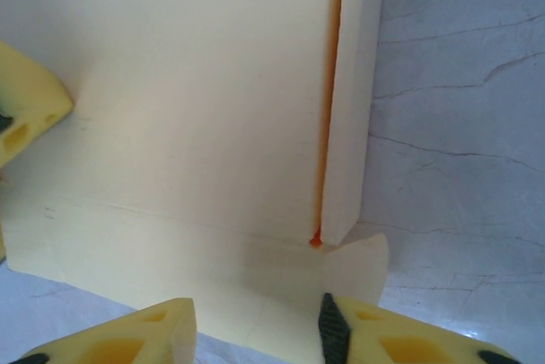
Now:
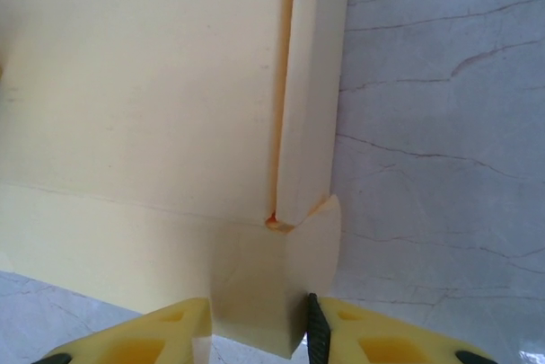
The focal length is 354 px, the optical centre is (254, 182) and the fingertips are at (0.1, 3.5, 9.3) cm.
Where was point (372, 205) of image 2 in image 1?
[411, 201]
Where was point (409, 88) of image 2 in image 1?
[445, 94]
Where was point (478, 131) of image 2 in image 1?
[510, 131]
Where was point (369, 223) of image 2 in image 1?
[409, 217]
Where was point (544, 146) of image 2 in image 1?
out of view
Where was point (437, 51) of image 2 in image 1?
[471, 59]
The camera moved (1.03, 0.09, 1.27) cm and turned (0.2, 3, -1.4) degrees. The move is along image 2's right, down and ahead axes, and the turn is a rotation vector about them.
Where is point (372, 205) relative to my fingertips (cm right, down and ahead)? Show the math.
Same point in image 1: (411, 201)
Lens distortion: small, but the parallax is too slight for a reliable depth
Depth ≈ 10.5 cm
Right of the camera = (x − centre x) × depth / focal length = (372 − 254) × 10.5 / 354 = 3.5 cm
Down from the camera = (y − centre y) × depth / focal length = (205 − 182) × 10.5 / 354 = 0.7 cm
From the fingertips = (right, down, depth) − fingertips = (3.5, 0.7, 10.5) − (0.1, 3.5, 9.3) = (3.4, -2.8, 1.2) cm
Between the fingers? no
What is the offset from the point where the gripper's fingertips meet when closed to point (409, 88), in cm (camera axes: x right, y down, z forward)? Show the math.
Same point in image 1: (445, 94)
Lens distortion: small
Without the rotation = (445, 94) rotated by (-0.2, -3, 1.4) degrees = (424, 102)
Disparity in x = 424 − 409 = 15 px
Pixels from centre = 424 − 254 = 170 px
Depth = (focal length × move right − pixels from centre × move ahead) / disparity = (354 × 1.03 − 170 × 1.27) / 15 = (364.62 − 215.9) / 15 = 148.72 / 15 = 9.9 cm
Right of the camera = (x − centre x) × depth / focal length = (409 − 254) × 9.9 / 354 = 4.3 cm
Down from the camera = (y − centre y) × depth / focal length = (88 − 182) × 9.9 / 354 = -2.6 cm
From the fingertips = (right, down, depth) − fingertips = (4.3, -2.6, 9.9) − (0.1, 3.5, 9.3) = (4.2, -6.1, 0.6) cm
Between the fingers? no
